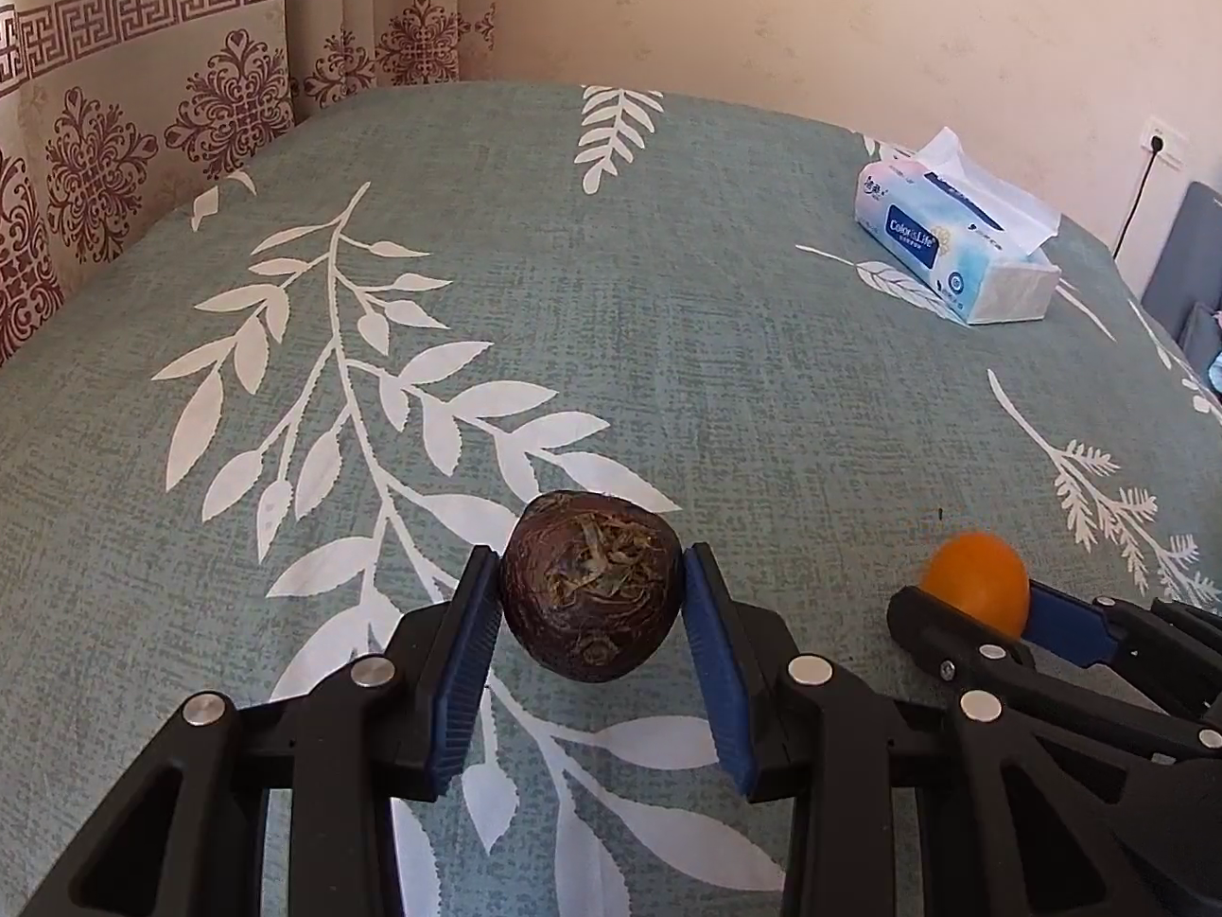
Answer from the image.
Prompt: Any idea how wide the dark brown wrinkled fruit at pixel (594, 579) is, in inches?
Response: 1.4

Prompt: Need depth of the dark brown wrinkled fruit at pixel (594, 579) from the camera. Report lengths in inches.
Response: 4.2

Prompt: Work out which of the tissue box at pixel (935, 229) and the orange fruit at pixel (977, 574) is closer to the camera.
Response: orange fruit

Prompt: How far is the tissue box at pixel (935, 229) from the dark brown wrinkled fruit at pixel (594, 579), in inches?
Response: 11.8

